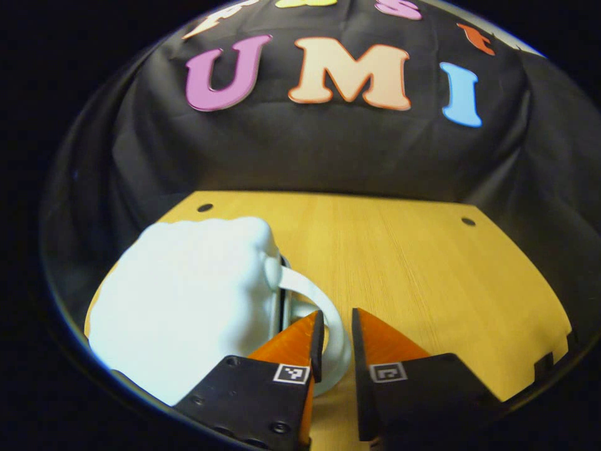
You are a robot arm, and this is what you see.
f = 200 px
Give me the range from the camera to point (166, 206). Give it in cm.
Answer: 69.5
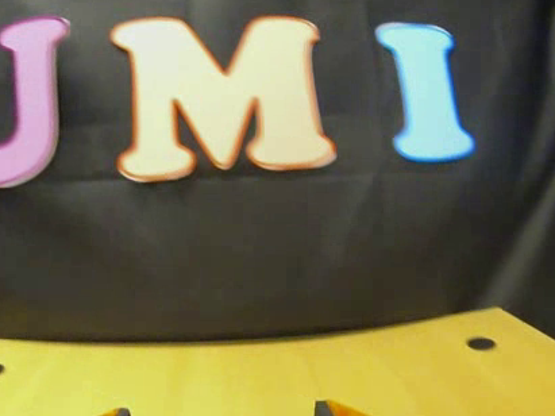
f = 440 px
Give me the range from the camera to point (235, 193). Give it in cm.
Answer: 72.1
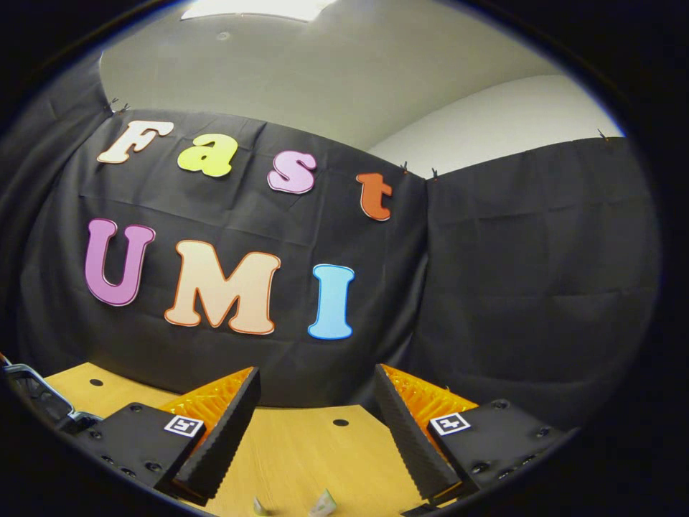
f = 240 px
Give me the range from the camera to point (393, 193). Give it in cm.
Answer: 114.3
